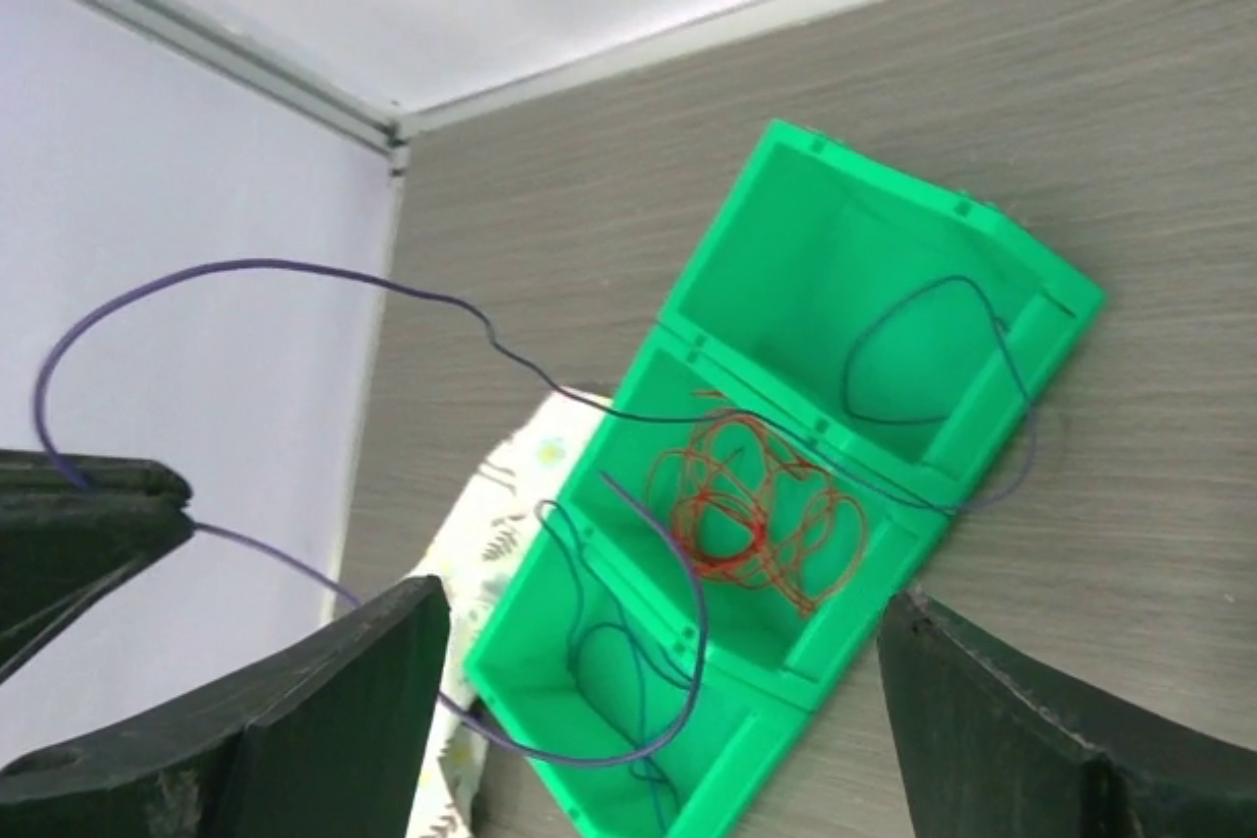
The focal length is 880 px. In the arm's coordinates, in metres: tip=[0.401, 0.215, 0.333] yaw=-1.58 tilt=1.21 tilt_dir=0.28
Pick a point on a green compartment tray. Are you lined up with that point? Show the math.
Green compartment tray: at (828, 330)
Where the gripper would land if lowered straight down: (1088, 670)
Gap right in the image ≈ -0.115 m
Gap up in the image ≈ 0.193 m
Image right, in the arm's axes = (cos(yaw), sin(yaw)) = (cos(-1.58), sin(-1.58)) = (-0.009, -1.000)
Image up, in the arm's axes = (-sin(yaw), cos(yaw)) = (1.000, -0.009)
Move = gap right × image right + gap up × image up = -0.115 × (-0.009, -1.000) + 0.193 × (1.000, -0.009) = (0.194, 0.113) m
Target = tip + move = (0.401, 0.215) + (0.194, 0.113) = (0.595, 0.328) m
Length of the move = √(0.194² + 0.113²) = 0.225 m
Lined up (within 0.02 m)? 0.225 ≥ 0.02, so no
